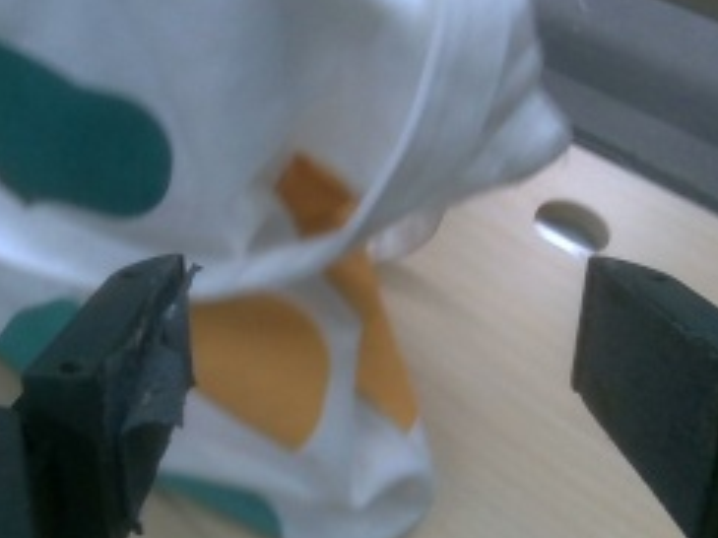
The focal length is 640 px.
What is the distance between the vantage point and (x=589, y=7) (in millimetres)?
1843

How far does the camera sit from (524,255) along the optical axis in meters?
0.401

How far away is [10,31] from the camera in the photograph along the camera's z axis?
18.2 cm

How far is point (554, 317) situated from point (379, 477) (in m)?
0.163

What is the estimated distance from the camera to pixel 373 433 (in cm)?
25.8

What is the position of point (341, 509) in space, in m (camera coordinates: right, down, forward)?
(-0.008, 0.097, 0.262)

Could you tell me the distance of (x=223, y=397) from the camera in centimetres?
23.8

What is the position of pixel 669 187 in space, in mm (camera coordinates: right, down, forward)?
(645, -171, 1368)

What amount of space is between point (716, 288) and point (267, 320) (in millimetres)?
306

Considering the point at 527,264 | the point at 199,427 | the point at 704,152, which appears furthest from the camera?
the point at 704,152

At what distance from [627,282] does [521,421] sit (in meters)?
0.252

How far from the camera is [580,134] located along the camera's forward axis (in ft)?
4.748

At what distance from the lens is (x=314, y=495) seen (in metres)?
0.251

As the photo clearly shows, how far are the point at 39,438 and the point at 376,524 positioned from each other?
221 mm

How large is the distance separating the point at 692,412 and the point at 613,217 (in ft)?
1.268

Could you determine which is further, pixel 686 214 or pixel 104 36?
pixel 686 214

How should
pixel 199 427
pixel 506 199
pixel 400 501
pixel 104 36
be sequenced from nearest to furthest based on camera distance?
pixel 104 36 < pixel 199 427 < pixel 400 501 < pixel 506 199

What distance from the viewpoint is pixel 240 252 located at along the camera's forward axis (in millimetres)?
193

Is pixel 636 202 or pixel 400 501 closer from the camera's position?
pixel 400 501

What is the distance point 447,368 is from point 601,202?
0.604ft

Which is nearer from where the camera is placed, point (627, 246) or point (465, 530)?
point (465, 530)

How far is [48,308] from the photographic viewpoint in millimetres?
263

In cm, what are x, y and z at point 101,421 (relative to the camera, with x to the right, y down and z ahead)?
(-2.7, 1.6, 6.7)
